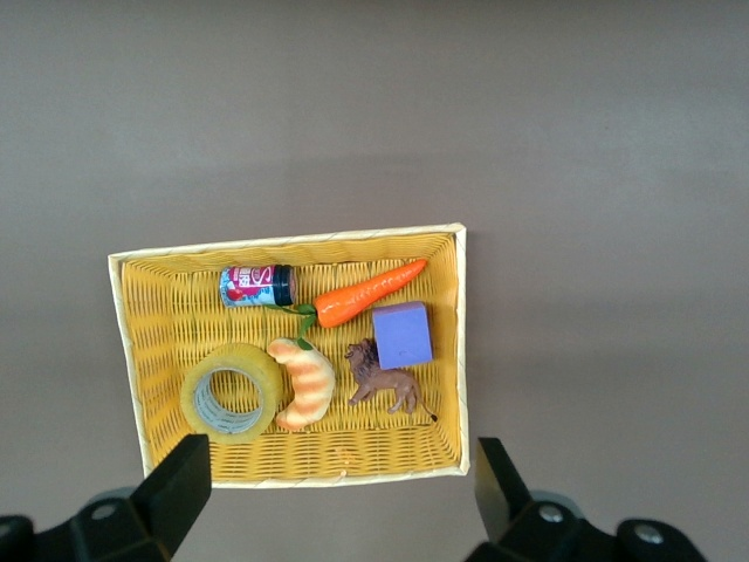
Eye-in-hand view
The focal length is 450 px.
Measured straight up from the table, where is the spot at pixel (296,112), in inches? Approx. 0.0 in
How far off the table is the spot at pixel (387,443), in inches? Approx. 1.0 in
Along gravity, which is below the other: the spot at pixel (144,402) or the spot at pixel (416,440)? The spot at pixel (416,440)
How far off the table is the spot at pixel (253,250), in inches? Approx. 2.5 in
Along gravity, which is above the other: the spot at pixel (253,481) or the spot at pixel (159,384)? The spot at pixel (253,481)
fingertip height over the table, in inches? Approx. 15.8 in
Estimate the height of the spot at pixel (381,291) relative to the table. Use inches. Approx. 1.2 in
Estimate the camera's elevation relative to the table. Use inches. Approx. 21.9 in
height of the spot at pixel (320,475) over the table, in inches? Approx. 2.2 in
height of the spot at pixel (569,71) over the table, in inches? Approx. 0.0 in
